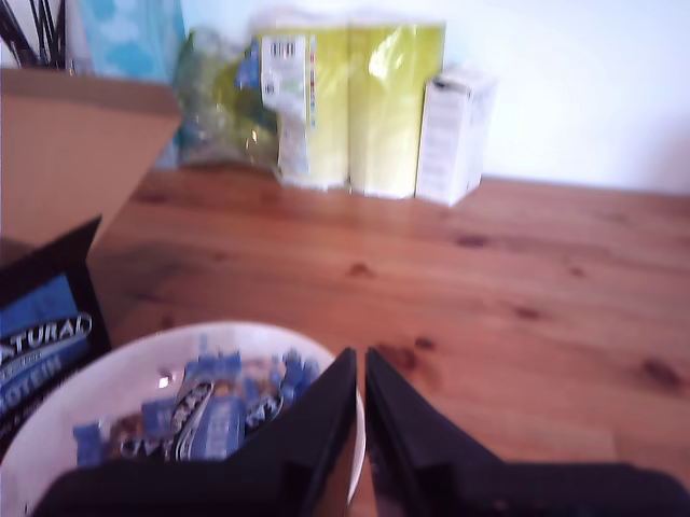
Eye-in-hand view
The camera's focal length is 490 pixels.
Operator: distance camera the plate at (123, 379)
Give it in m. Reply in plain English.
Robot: The plate at (123, 379) lies at roughly 0.323 meters from the camera.
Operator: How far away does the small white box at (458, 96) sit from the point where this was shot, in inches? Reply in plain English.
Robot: In camera coordinates, the small white box at (458, 96) has a depth of 22.1 inches.
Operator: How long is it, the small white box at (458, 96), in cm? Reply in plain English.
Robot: The estimated length of the small white box at (458, 96) is 16.3 centimeters.
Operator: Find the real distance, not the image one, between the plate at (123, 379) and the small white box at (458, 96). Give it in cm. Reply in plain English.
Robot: Going straight from the plate at (123, 379) to the small white box at (458, 96) covers 45.1 centimeters.
